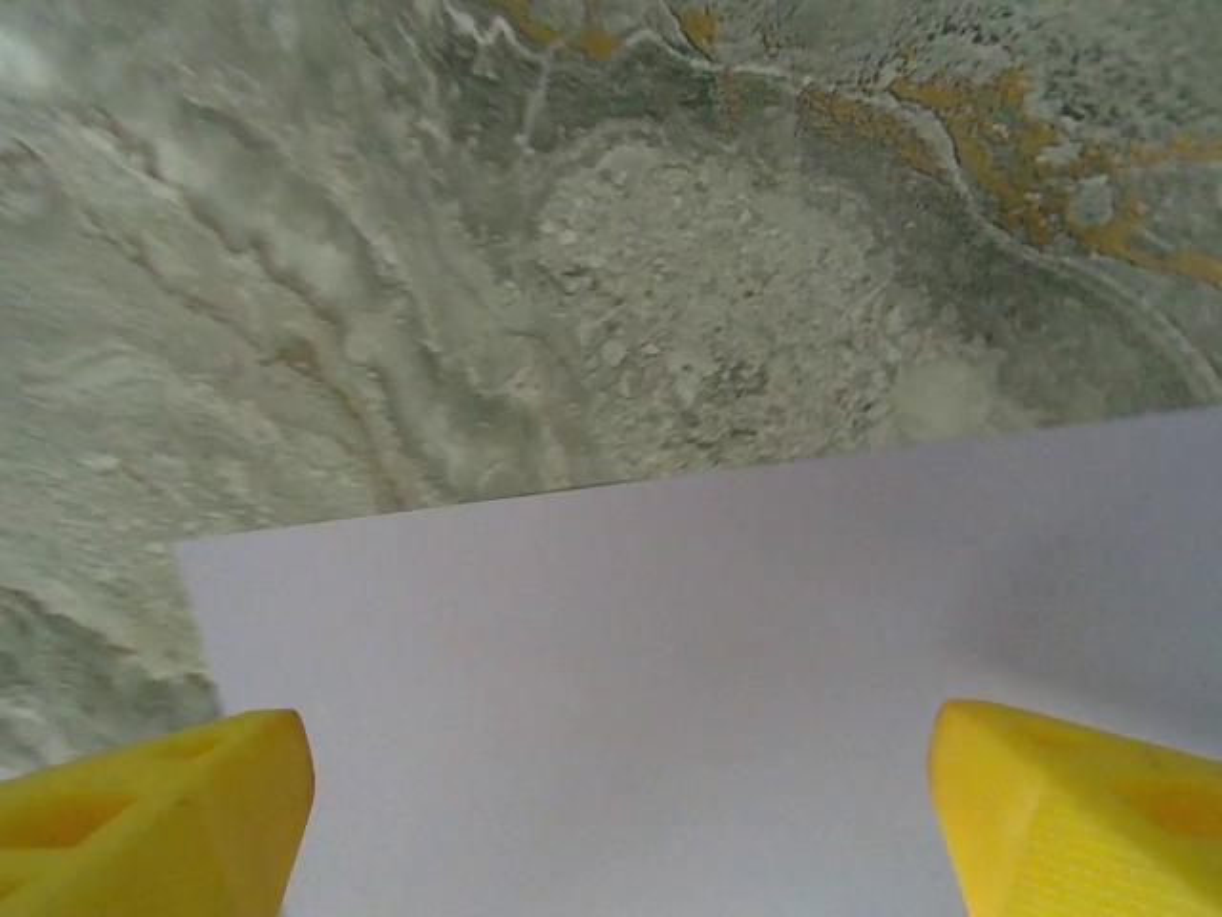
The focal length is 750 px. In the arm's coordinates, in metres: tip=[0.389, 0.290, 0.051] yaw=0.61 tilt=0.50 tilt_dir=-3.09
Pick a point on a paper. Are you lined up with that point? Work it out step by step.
Paper: at (634, 698)
Going straight down, the gripper lands at: (702, 643)
Gap right in the image ≈ -0.013 m
Gap up in the image ≈ -0.013 m
Image right, in the arm's axes = (cos(yaw), sin(yaw)) = (cos(0.61), sin(0.61)) = (0.820, 0.573)
Image up, in the arm's axes = (-sin(yaw), cos(yaw)) = (-0.573, 0.820)
Move = gap right * image right + gap up * image up = -0.013 * (0.820, 0.573) + (-0.013) * (-0.573, 0.820) = (-0.003, -0.018) m
Target = tip + move = (0.389, 0.290) + (-0.003, -0.018) = (0.386, 0.272) m
Length of the move = sqrt((-0.003)^2 + (-0.018)^2) = 0.018 m
Lined up (within 0.02 m)? 0.018 < 0.02, so yes
